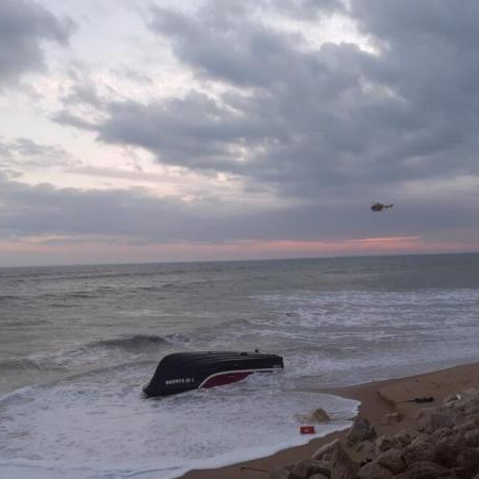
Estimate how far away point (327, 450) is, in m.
7.133
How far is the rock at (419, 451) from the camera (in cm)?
558.2
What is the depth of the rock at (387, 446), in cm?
675.8
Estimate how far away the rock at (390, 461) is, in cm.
560.9
